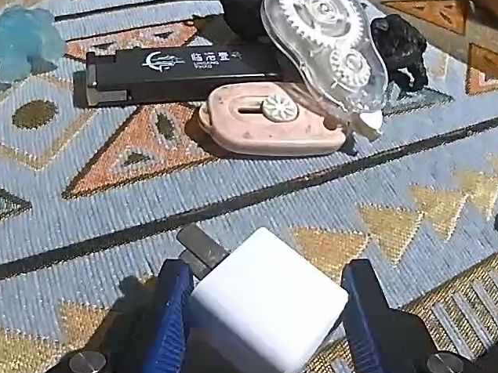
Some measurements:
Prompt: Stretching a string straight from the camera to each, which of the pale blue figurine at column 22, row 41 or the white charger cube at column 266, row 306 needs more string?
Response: The pale blue figurine.

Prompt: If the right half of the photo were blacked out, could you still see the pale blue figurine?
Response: Yes.

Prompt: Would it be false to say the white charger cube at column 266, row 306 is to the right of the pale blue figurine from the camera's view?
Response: No.

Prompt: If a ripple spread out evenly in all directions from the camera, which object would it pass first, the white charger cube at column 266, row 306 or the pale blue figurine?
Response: The white charger cube.

